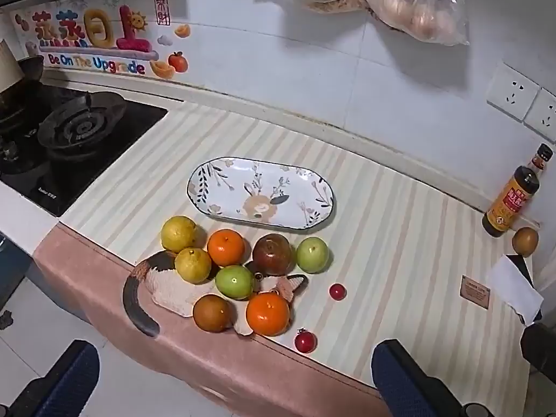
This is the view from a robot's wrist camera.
(1) After rotating the image a quarter turn to the right, would the green apple @ [312, 254] sit below or above the orange mandarin @ [226, 247]?
Solution: below
(2) If paper is unrolled rightward across the image from beyond both, which of the brown round fruit @ [212, 313] or the green apple @ [312, 254] vanishes under it first?
Solution: the brown round fruit
(3) Would the oval patterned plate @ [319, 194] take up less room on the table than the green apple @ [312, 254]?
Solution: no
(4) Would a photo of the green apple @ [312, 254] taken from the same distance as one of the oval patterned plate @ [319, 194] show it smaller?
Solution: yes
